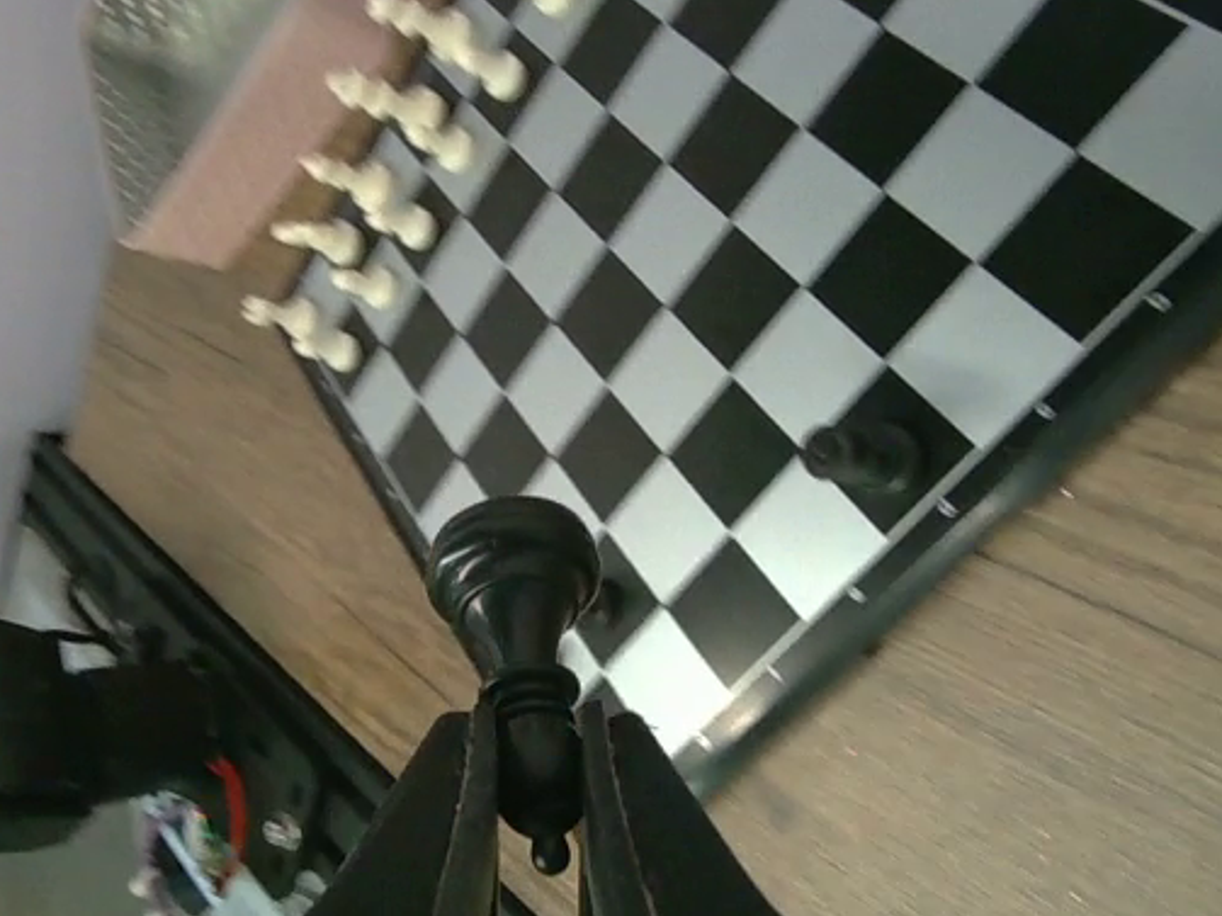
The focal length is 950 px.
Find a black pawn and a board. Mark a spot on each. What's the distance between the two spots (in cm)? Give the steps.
Black pawn: at (875, 460), depth ~ 22.9 cm
Board: at (907, 139), depth ~ 24.0 cm
Gap across the image ~ 8.2 cm
Depth gap = 24.0 - 22.9 = 1.1 cm
Distance = sqrt(gap across the image**2 + depth gap**2) = sqrt(8.2**2 + 1.1**2) = 8.3 cm
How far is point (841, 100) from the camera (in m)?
0.253
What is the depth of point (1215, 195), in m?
0.195
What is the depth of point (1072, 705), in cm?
22.0
